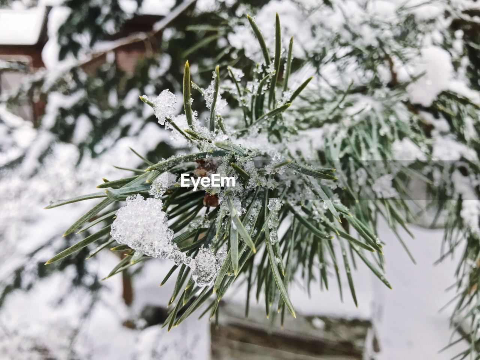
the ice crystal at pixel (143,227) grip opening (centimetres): 2.6
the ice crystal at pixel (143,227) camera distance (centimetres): 13.5
